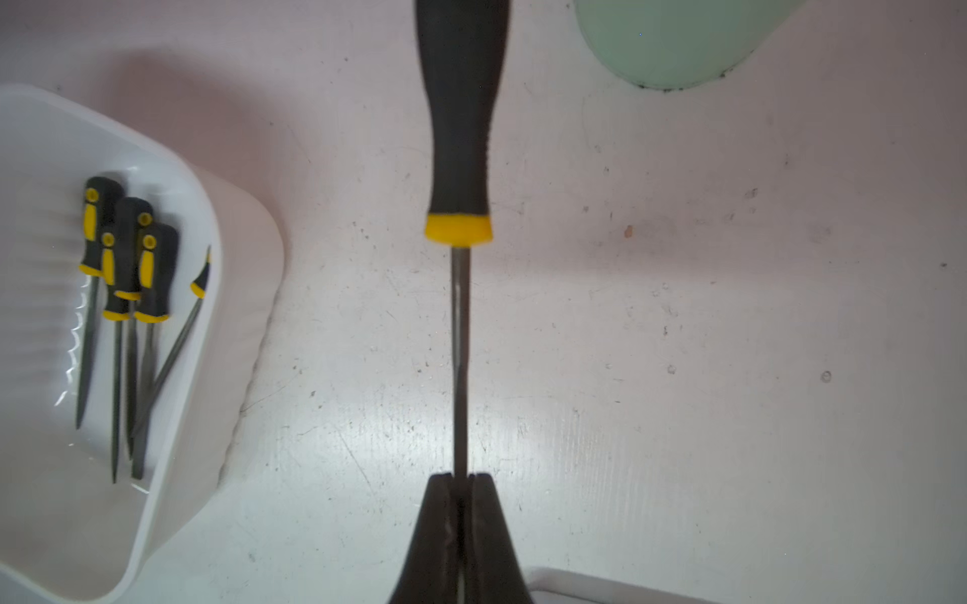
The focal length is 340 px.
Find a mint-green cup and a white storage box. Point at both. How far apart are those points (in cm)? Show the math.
Mint-green cup: pixel (670, 45), depth ≈ 15.4 cm
White storage box: pixel (82, 529), depth ≈ 21.8 cm
Gap in the image plane ≈ 42.2 cm
Depth gap = 21.8 - 15.4 = 6.4 cm
Distance = √(gap in the image plane² + depth gap²) = √(42.2² + 6.4²) = 42.7 cm
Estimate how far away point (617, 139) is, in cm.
18.9
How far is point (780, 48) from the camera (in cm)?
17.5
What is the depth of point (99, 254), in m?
0.230
